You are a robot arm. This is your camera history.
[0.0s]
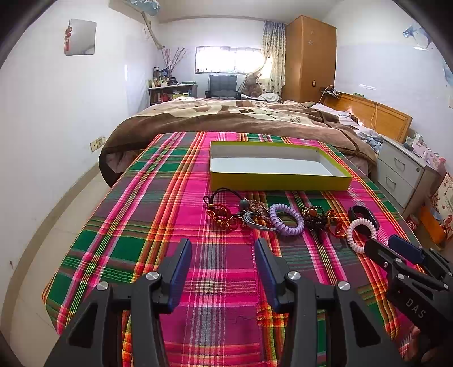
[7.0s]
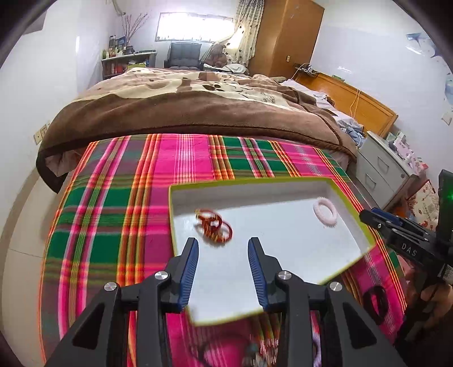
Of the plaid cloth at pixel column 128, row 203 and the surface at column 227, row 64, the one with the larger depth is the surface at column 227, row 64.
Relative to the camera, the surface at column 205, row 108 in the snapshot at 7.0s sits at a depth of sixty-two centimetres.
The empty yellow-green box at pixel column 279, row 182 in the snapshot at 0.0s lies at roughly twenty-seven centimetres from the camera.
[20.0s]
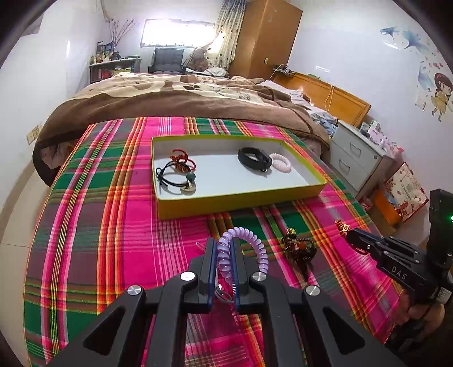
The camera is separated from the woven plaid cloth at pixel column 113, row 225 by seventeen centimetres.
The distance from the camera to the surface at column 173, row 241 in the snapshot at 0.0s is nineteen centimetres.
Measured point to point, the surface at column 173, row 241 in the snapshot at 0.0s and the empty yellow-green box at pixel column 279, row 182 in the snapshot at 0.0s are eighteen centimetres apart.
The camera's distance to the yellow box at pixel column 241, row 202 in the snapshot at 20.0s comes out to twenty-two centimetres.
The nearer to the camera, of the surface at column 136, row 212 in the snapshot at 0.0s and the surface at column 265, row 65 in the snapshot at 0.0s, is the surface at column 136, row 212 in the snapshot at 0.0s.
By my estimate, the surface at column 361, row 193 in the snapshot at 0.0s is twenty-nine centimetres from the camera.
